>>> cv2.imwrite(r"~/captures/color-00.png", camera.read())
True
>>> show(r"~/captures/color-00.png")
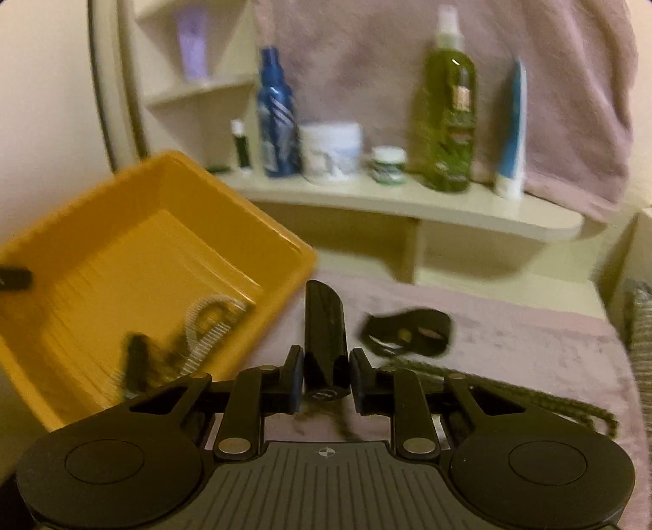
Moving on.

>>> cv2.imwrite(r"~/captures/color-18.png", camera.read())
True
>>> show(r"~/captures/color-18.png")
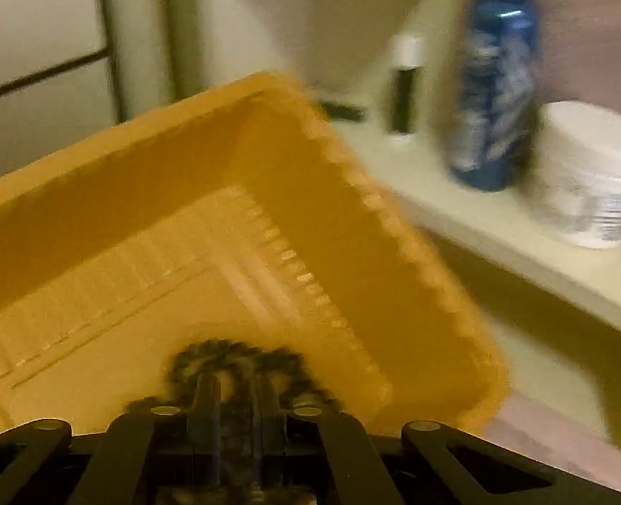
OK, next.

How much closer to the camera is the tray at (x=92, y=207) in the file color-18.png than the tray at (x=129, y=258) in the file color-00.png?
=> 0.048 metres
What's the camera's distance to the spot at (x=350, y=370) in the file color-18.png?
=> approx. 0.294 metres
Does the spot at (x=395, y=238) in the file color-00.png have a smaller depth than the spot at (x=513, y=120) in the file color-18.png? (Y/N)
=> N
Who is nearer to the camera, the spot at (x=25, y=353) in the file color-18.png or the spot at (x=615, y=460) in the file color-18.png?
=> the spot at (x=25, y=353) in the file color-18.png
